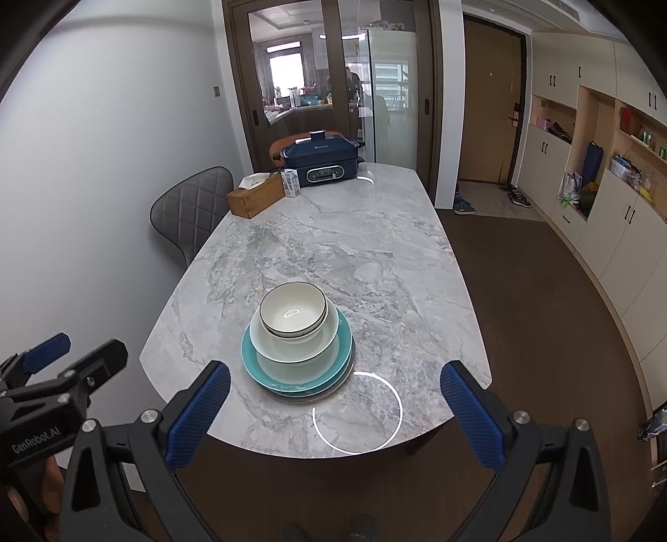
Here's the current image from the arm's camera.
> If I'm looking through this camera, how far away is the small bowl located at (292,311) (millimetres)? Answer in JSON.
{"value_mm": 432}
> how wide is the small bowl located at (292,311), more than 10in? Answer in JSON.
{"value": false}
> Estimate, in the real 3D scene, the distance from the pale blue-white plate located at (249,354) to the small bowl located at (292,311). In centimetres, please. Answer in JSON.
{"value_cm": 12.1}
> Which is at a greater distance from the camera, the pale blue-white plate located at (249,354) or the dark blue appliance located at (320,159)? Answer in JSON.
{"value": "dark blue appliance"}
